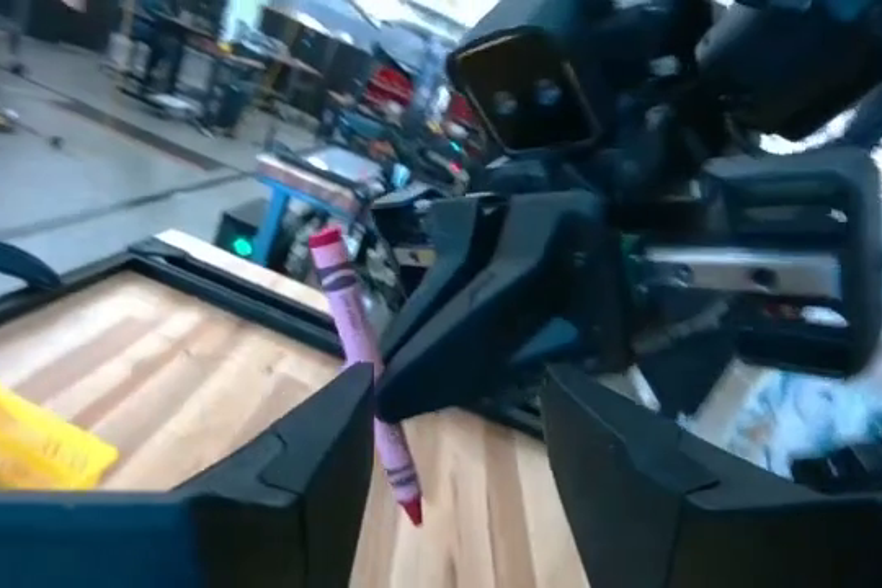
Question: Which sideways move, left or right, gets the gripper away from the yellow bin at (x=44, y=456)?
Answer: Right.

Question: Destination is the yellow bin at (x=44, y=456). Moving the crayon at (x=338, y=280) there: closer to the camera or farther from the camera?
Answer: Farther.

Question: For the crayon at (x=338, y=280) to end up at the yellow bin at (x=44, y=456), does it shift right or left?
Answer: Left.

Question: To get the yellow bin at (x=44, y=456) to the crayon at (x=338, y=280), which way does it have to go in the frame: down or up?
Answer: Up.

